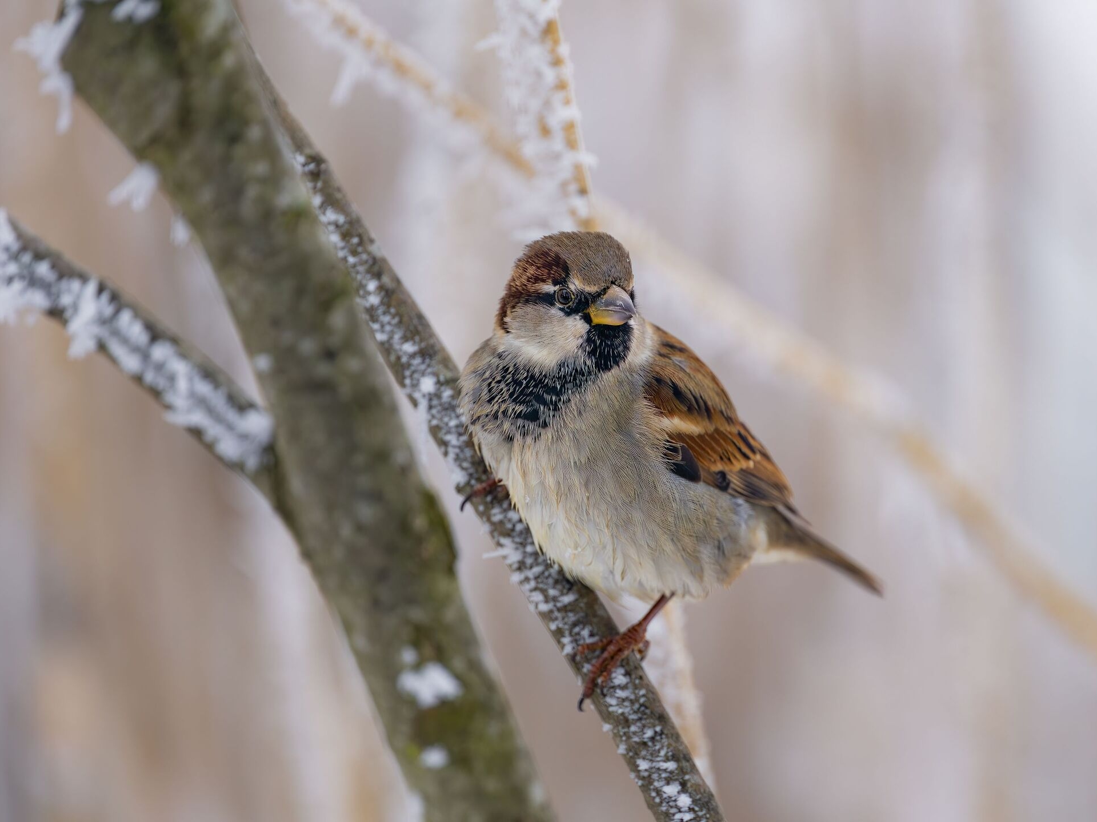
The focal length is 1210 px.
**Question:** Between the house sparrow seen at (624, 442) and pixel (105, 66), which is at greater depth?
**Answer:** the house sparrow seen at (624, 442)

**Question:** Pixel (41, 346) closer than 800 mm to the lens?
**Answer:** yes

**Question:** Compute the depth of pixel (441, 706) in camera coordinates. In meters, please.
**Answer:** 0.200 m

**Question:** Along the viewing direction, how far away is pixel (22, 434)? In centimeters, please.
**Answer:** 38.3 cm

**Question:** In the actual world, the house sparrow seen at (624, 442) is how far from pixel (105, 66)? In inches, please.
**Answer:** 5.3 in

